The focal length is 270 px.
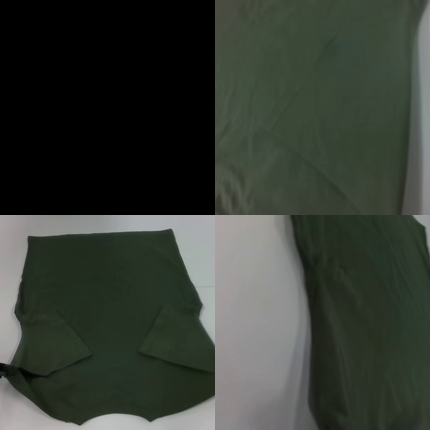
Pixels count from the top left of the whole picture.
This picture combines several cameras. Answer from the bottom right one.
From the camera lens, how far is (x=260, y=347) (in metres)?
0.204

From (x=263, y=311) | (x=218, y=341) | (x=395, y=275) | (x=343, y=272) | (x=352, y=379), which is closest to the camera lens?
(x=218, y=341)

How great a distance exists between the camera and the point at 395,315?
420mm

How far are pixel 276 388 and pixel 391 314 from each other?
0.842 feet

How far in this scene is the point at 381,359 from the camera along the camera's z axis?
0.334 meters

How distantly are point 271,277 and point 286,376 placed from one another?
0.087 meters

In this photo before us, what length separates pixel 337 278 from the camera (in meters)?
0.309

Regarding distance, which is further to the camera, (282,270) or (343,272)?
(343,272)

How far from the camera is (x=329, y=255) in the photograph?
1.046ft

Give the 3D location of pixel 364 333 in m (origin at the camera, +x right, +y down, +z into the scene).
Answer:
(0.051, 0.013, 0.325)

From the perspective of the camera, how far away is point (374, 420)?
10.92 inches

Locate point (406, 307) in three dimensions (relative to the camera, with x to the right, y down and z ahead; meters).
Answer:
(0.143, -0.026, 0.467)

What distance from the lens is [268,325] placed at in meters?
0.217

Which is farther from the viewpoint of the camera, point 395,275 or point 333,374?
point 395,275

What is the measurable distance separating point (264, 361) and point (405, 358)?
0.248m

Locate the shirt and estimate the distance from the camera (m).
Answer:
(375, 326), 0.353 m

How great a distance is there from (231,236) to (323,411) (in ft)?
0.526

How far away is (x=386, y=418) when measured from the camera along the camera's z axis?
296 mm
